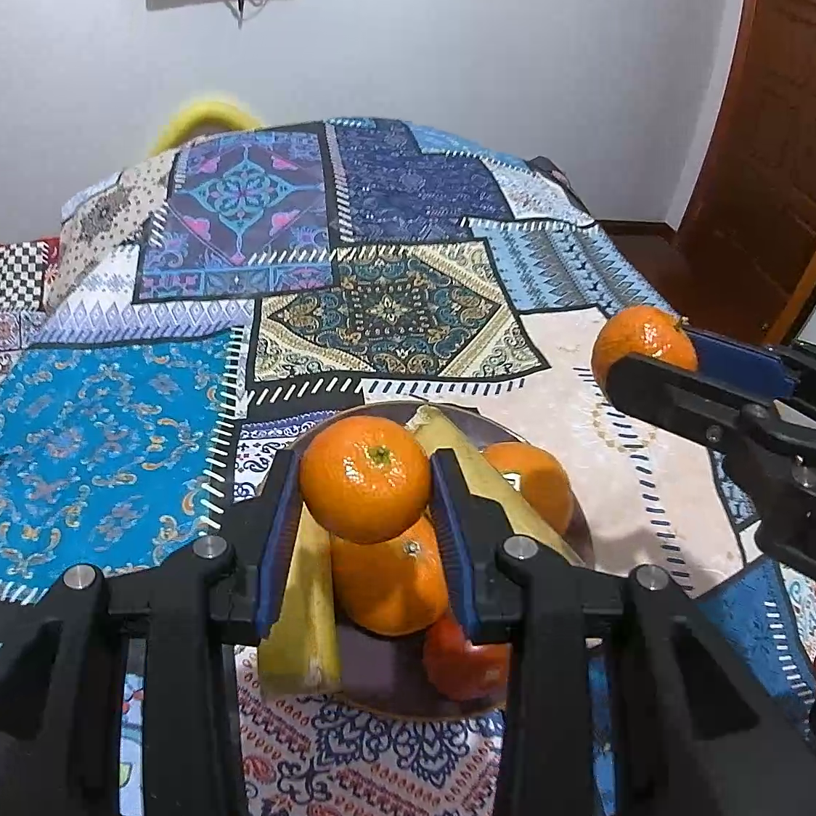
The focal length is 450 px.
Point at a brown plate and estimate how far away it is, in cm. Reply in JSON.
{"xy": [385, 679], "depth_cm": 16.9}
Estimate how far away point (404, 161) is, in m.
0.550
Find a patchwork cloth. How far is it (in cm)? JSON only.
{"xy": [94, 406], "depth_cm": 30.0}
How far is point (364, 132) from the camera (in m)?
0.589
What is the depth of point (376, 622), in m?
0.174
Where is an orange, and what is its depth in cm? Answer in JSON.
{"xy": [364, 475], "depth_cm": 10.4}
